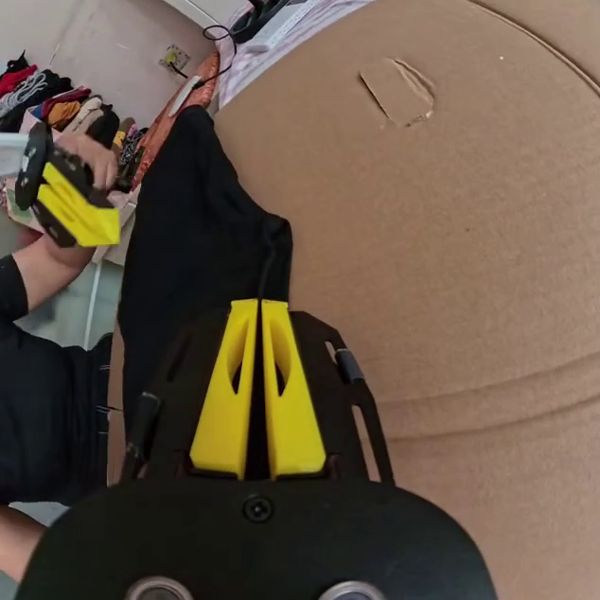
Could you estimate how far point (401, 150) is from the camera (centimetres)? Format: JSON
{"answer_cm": 20.0}
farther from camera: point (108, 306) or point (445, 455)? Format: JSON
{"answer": "point (108, 306)"}
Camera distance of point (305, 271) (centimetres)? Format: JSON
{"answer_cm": 23.0}
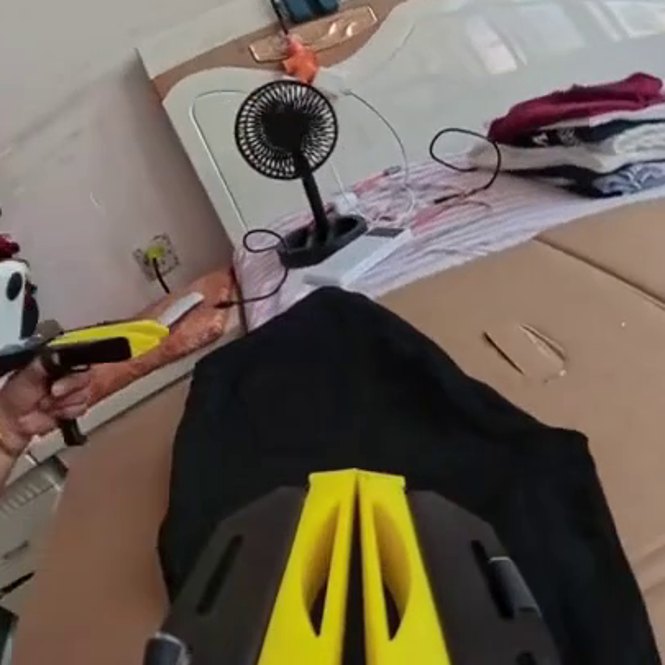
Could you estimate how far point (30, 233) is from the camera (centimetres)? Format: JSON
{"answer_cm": 144.7}
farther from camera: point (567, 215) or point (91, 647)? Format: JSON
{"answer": "point (567, 215)"}
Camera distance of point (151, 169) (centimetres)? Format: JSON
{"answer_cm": 145.5}
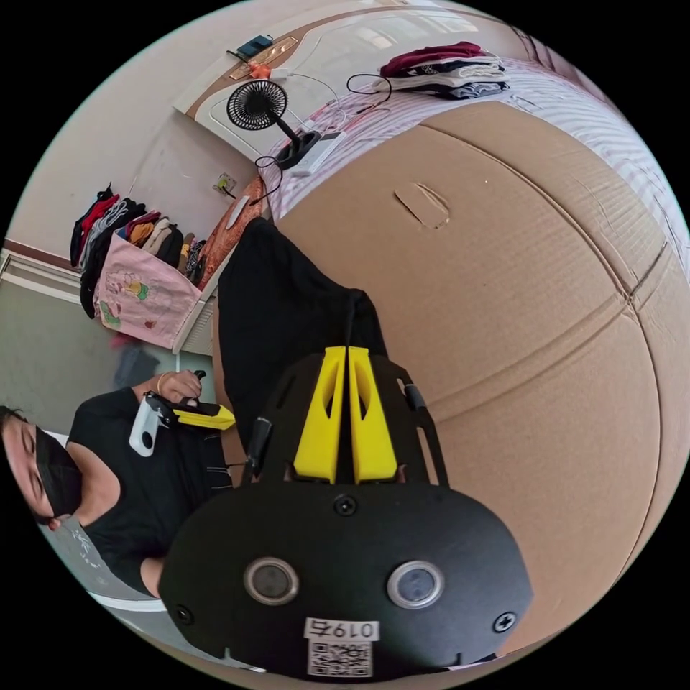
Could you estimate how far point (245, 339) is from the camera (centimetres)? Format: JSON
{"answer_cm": 40.5}
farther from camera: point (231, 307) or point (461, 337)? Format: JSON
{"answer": "point (231, 307)"}
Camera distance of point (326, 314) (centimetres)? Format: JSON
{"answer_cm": 29.9}
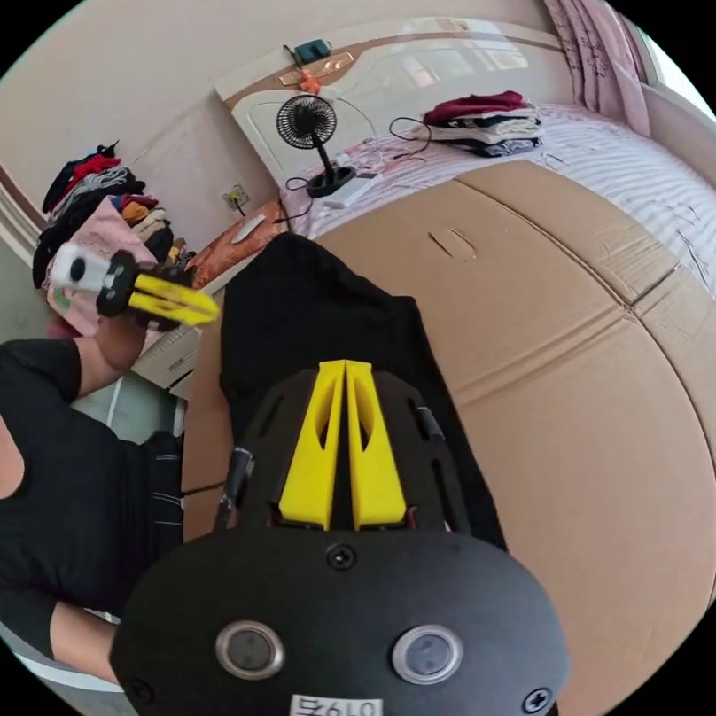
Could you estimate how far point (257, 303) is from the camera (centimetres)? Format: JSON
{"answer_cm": 53.3}
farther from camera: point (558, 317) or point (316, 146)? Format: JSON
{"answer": "point (316, 146)"}
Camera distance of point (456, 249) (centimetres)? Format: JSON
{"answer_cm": 44.1}
